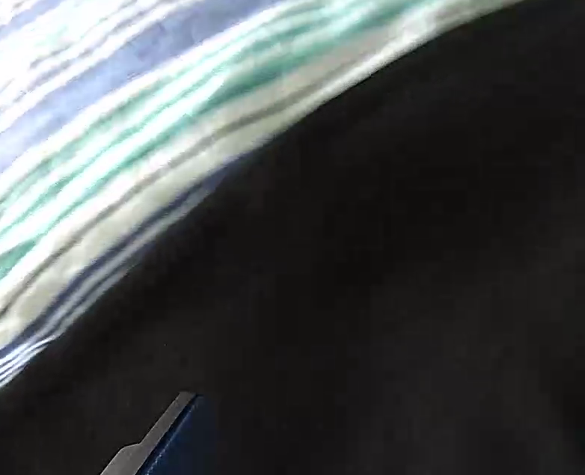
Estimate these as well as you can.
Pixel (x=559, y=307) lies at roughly 12.1cm from the camera.
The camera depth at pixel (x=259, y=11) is 22.9cm.
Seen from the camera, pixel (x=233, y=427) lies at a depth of 12.6cm.
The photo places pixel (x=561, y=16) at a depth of 18.6cm.
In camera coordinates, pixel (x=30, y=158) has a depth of 20.5cm.
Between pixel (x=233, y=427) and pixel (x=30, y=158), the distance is 17.0cm.
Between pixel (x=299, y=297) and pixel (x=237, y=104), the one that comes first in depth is pixel (x=299, y=297).
